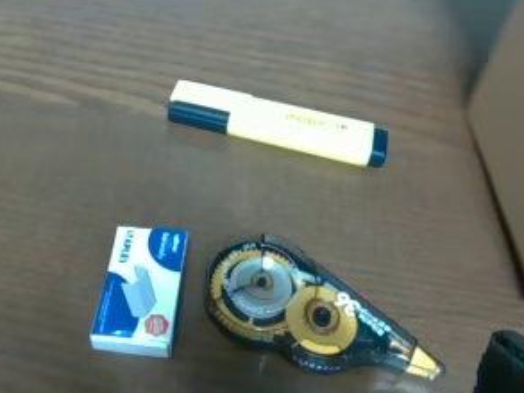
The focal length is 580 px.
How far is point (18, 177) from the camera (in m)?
0.28
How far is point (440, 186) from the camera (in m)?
0.30
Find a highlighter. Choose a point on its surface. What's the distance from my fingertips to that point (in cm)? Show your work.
Where the fingertips would meet: at (199, 362), depth ~ 9.5 cm
Highlighter: at (215, 109), depth ~ 30.8 cm
Ahead = object depth - fingertip depth = 30.8 - 9.5 = 21.3 cm
Right of the fingertips ~ 0.6 cm
Down from the fingertips ~ -5.9 cm
Straight-line distance = sqrt(ahead**2 + right**2 + down**2) = sqrt(21.3**2 + 0.6**2 + (-5.9)**2) = 22.1 cm
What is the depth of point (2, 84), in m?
0.33
